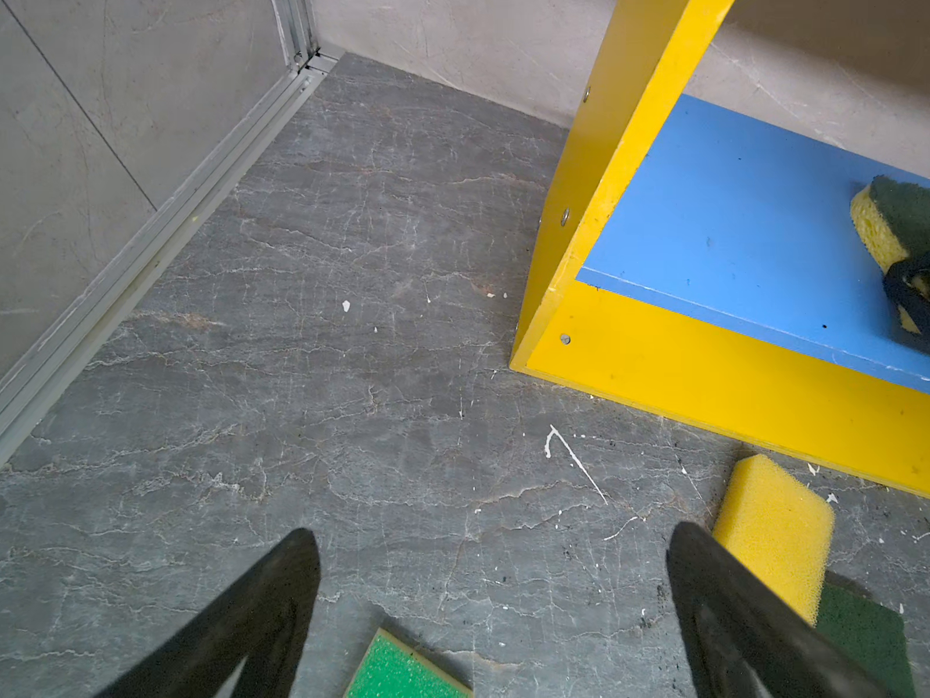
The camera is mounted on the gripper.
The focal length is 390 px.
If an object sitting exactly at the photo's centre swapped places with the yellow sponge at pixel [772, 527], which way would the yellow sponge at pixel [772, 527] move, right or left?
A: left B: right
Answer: A
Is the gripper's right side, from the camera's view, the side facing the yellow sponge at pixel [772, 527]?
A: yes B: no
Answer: A
